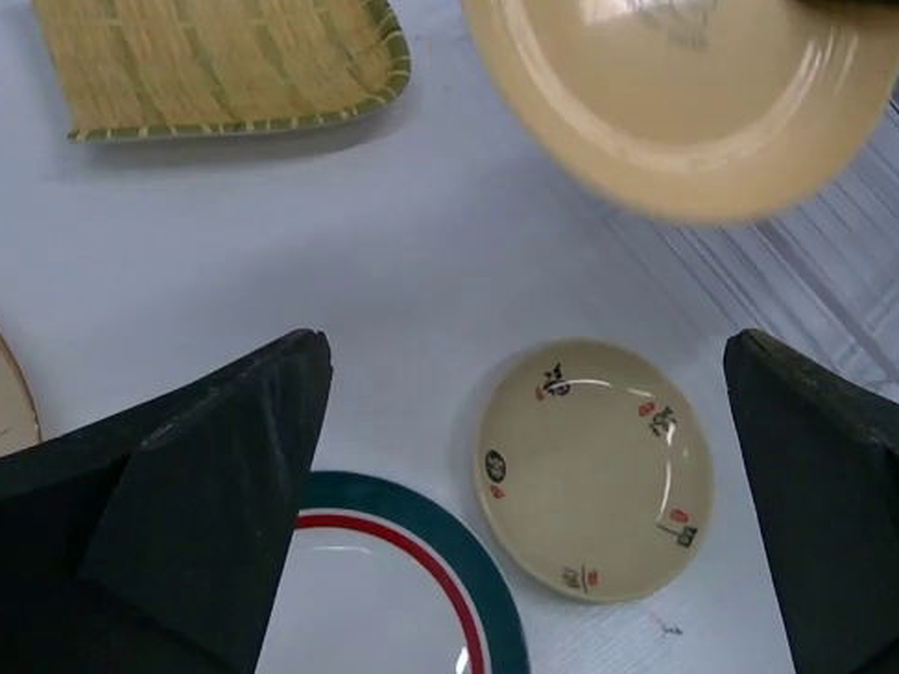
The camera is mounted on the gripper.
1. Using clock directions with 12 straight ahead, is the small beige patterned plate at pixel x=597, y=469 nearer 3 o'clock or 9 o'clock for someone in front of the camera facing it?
9 o'clock
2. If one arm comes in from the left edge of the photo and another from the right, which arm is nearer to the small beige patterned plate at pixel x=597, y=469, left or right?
right
